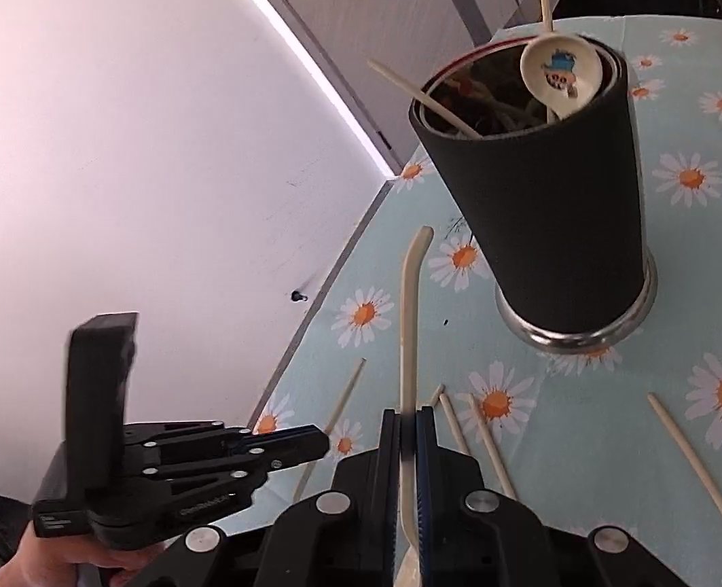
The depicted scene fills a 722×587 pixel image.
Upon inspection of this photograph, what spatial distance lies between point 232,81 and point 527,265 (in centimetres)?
146.1

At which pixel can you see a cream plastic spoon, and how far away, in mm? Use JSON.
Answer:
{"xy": [409, 344], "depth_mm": 140}

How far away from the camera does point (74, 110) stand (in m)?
0.967

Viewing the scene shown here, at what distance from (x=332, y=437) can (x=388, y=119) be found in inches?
61.73

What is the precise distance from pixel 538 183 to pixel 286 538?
151 mm

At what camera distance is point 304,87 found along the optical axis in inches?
60.45

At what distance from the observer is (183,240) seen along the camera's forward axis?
1.326 m

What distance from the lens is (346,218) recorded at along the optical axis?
1828mm

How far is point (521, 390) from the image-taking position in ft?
0.808

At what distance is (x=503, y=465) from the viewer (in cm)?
22.4

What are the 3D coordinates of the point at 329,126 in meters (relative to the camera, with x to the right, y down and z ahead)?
(-0.145, -0.702, 1.662)

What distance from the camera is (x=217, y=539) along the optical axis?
0.064 m

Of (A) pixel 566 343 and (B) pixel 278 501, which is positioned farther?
(B) pixel 278 501

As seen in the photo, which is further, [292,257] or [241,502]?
[292,257]

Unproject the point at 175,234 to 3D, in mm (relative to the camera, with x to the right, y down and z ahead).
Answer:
(-628, -203, 1305)

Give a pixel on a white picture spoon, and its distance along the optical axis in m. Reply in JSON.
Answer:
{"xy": [556, 73], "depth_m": 0.174}

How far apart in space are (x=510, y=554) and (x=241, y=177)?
5.019 feet

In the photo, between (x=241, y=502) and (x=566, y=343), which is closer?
(x=241, y=502)

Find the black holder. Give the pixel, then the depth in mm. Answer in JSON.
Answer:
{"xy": [538, 195], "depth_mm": 157}

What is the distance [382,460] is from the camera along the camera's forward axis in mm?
92
